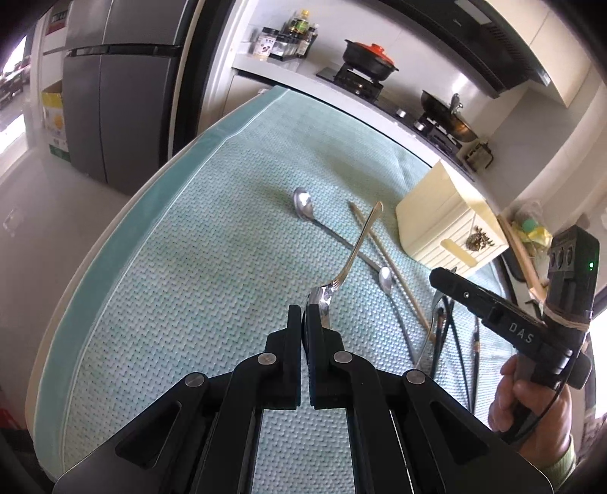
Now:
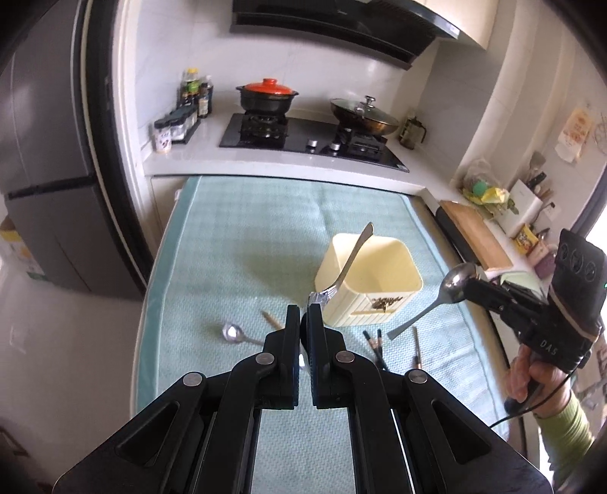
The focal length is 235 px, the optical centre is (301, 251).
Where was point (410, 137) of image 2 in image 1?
[476, 160]
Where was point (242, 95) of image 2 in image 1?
[347, 48]
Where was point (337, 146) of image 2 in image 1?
[420, 127]
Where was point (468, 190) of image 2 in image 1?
[518, 223]
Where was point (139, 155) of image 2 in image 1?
[237, 46]
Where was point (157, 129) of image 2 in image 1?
[264, 33]
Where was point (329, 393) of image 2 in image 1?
on the gripper
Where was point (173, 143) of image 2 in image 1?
[271, 55]
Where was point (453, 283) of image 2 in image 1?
moved
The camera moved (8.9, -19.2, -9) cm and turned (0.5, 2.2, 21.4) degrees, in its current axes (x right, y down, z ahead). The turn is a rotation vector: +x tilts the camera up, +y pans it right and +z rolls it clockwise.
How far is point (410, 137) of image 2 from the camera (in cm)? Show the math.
In image 1: (476, 160)
Lens distortion: too large to triangulate
Estimated depth ≈ 112.0 cm
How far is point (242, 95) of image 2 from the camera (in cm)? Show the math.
In image 1: (347, 48)
Lens distortion: too large to triangulate
Estimated depth ≈ 74.4 cm
